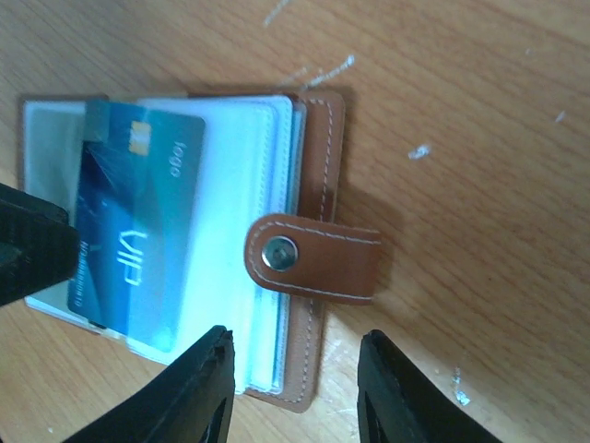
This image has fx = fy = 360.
When point x=518, y=114 and point x=42, y=293 are compared by camera distance, the farther is point x=42, y=293.
Point x=322, y=86 and point x=531, y=170 sit about 0.064 meters from each other.
The camera sees point x=531, y=170 at a depth of 0.092 meters.
